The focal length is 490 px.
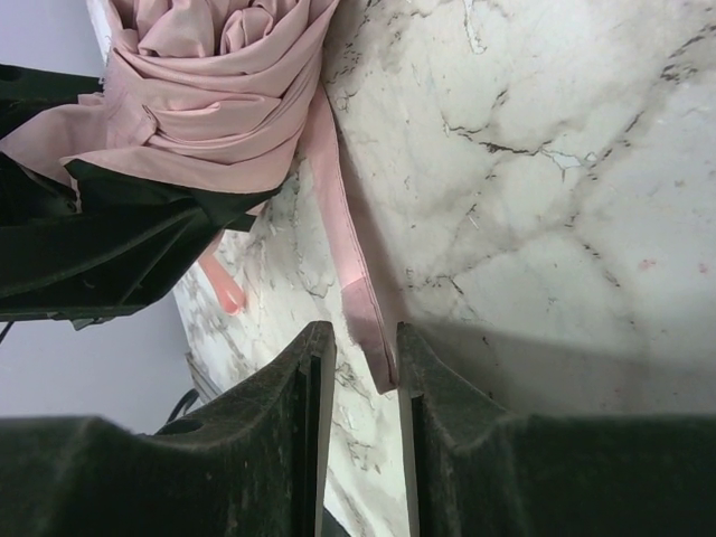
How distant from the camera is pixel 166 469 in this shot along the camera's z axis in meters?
0.04

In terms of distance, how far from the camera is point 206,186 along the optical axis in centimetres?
16.3

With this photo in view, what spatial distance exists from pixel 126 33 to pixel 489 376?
0.399 ft

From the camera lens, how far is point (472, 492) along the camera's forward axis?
4.0cm

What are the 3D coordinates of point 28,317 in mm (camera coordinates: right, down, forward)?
(-113, 17, 171)

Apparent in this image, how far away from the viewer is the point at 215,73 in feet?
0.39

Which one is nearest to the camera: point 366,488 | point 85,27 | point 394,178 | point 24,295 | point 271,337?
point 394,178

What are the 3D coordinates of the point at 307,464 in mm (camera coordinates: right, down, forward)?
(-10, 38, 94)

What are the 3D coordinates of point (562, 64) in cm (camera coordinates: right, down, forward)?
(3.5, -3.5, 8.1)

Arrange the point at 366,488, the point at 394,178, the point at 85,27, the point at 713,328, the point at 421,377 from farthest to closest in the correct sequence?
the point at 85,27, the point at 366,488, the point at 394,178, the point at 421,377, the point at 713,328

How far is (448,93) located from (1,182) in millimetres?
164

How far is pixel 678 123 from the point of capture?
6.8cm

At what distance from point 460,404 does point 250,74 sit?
9.2cm

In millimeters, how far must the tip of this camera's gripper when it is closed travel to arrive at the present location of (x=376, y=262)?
23

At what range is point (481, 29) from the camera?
0.09 m

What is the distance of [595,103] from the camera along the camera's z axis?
0.08m

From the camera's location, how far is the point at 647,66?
2.73 inches

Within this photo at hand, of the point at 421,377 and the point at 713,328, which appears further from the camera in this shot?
the point at 421,377

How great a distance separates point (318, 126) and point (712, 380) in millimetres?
130

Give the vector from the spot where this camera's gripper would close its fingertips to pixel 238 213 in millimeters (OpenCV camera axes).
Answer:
(-50, -42, 50)

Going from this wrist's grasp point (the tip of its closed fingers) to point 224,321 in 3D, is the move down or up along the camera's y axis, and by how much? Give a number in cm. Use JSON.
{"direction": "down", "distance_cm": 2.5}

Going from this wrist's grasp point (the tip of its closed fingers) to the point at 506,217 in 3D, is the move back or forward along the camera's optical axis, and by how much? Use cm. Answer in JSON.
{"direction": "back", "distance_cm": 4.7}

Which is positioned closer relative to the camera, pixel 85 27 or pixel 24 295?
pixel 24 295

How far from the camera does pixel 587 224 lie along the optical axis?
3.36 inches

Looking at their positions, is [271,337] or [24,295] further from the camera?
[271,337]

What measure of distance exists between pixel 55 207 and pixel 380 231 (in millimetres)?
136

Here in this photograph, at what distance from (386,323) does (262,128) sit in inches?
2.85
